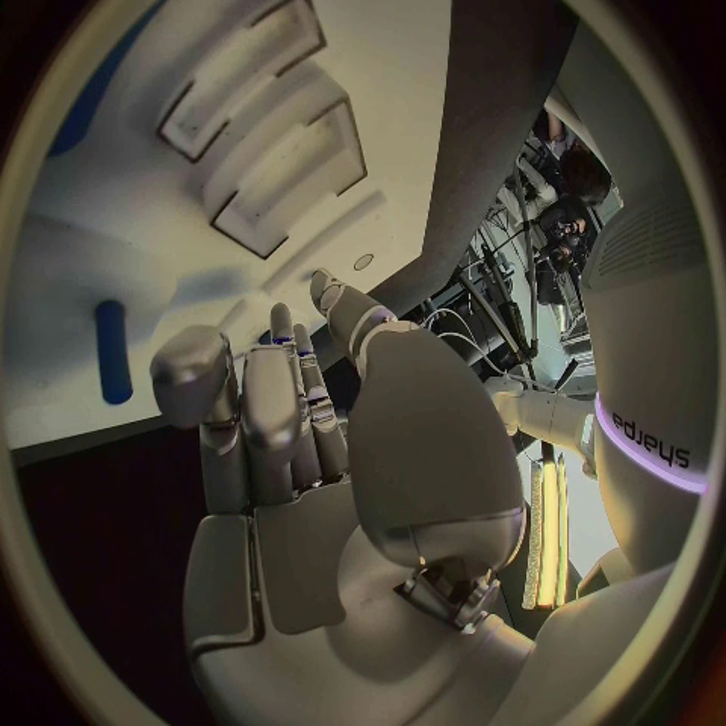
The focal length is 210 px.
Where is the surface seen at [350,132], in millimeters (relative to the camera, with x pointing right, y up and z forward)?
(-3, 76, 64)

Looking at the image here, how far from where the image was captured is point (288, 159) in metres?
0.07

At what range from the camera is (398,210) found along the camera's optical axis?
0.16 meters

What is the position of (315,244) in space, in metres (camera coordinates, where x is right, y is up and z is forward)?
(-0.031, 0.071, 0.142)

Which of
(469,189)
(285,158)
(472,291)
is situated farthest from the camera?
(472,291)

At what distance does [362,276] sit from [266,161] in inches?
6.95

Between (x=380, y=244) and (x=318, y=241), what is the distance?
0.07 meters

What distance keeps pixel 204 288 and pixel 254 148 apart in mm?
89

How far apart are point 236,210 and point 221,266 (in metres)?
0.05

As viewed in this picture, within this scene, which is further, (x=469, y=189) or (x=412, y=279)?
(x=412, y=279)

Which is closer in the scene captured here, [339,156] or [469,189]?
[339,156]

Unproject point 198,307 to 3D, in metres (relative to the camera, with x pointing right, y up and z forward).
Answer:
(-0.115, 0.032, 0.121)

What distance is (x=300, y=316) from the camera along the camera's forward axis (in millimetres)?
233

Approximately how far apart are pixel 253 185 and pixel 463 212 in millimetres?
273

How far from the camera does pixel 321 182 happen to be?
0.269ft

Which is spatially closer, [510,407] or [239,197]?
[239,197]

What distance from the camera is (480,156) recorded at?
0.450 feet

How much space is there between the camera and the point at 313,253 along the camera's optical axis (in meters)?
0.14

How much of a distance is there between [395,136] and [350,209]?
0.05 metres

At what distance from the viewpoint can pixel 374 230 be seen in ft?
0.54

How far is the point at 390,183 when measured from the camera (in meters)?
0.13

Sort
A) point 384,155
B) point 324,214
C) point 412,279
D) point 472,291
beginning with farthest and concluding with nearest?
point 472,291 → point 412,279 → point 324,214 → point 384,155

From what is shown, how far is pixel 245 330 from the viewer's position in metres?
0.18
